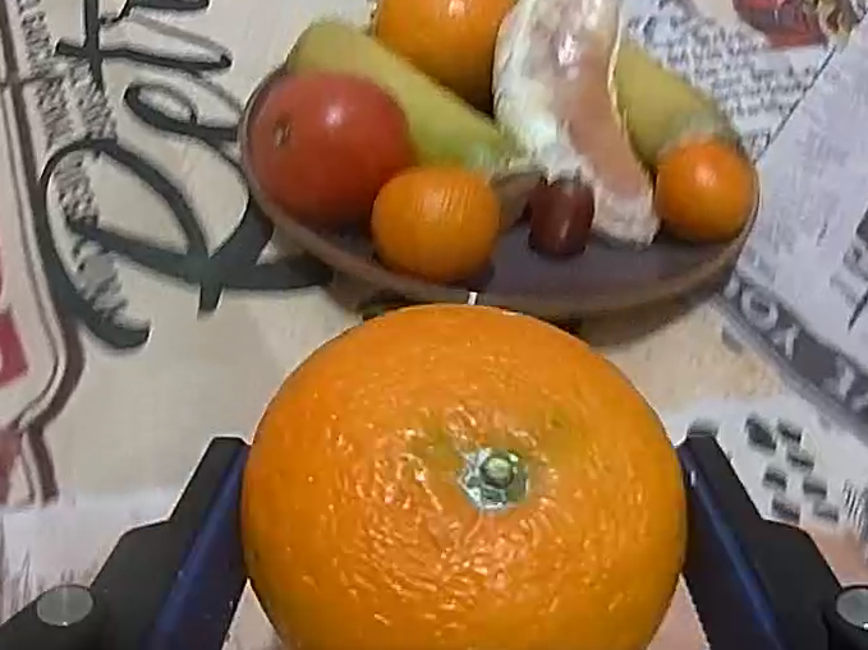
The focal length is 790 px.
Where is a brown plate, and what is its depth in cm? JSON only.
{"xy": [611, 276], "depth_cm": 25.1}
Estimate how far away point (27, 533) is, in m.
0.189
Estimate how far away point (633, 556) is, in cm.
9.1
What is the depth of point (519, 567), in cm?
8.6
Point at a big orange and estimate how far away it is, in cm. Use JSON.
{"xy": [463, 501], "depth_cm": 8.9}
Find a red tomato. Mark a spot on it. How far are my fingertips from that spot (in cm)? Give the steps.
Where the fingertips would meet: pixel (467, 454), depth ~ 13.1 cm
Red tomato: pixel (327, 138), depth ~ 22.8 cm
Forward = object depth - fingertip depth = 22.8 - 13.1 = 9.7 cm
Right of the fingertips ~ -4.1 cm
Down from the fingertips ~ -6.8 cm
Straight-line distance = sqrt(forward**2 + right**2 + down**2) = sqrt(9.7**2 + (-4.1)**2 + (-6.8)**2) = 12.5 cm
